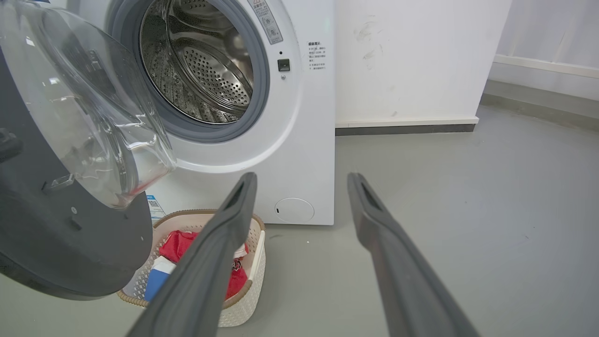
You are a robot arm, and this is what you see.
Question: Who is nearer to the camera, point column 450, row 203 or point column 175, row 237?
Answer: point column 175, row 237

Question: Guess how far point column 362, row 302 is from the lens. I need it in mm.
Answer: 534 mm

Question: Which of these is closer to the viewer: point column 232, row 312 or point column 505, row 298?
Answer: point column 232, row 312

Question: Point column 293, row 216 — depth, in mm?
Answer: 672 mm

